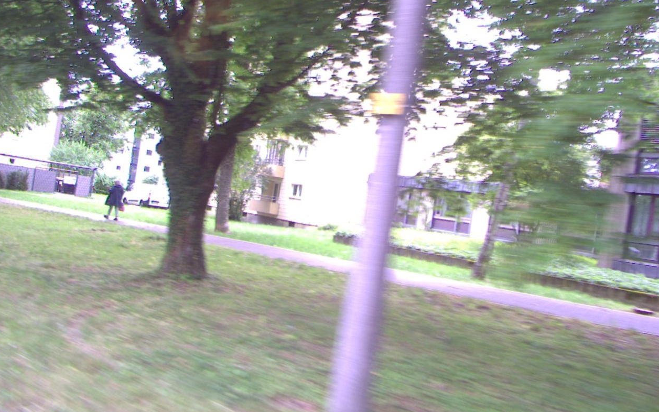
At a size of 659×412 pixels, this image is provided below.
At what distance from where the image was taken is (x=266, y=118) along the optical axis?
8.31 meters

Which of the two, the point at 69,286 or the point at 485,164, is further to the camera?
the point at 485,164

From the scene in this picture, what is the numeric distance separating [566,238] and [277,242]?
1872cm

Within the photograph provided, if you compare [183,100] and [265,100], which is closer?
[183,100]

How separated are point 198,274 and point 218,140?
2.19 meters

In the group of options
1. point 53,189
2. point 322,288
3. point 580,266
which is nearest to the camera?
point 580,266

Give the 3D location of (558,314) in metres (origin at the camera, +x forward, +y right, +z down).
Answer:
(10.10, 4.66, 2.12)

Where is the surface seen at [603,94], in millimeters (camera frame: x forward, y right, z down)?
(2784, 1525, -602)

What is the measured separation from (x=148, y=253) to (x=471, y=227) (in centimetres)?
2147

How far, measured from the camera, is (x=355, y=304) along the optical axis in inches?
382

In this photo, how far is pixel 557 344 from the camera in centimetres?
771

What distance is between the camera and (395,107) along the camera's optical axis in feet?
11.5

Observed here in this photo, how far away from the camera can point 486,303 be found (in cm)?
1041

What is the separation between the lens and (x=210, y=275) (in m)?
10.7

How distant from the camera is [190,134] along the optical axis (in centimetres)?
884

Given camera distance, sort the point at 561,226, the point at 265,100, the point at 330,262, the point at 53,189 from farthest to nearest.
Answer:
the point at 53,189 > the point at 330,262 > the point at 265,100 > the point at 561,226

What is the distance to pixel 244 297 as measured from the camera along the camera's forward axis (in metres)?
8.28

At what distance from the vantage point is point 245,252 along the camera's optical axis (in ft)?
50.0

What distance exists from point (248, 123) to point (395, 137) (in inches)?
229

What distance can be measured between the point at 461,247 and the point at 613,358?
1435cm

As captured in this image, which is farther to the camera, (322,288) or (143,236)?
(143,236)

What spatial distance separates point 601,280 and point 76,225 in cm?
1694

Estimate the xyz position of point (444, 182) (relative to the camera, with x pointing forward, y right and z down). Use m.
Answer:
(10.20, 2.31, -0.45)
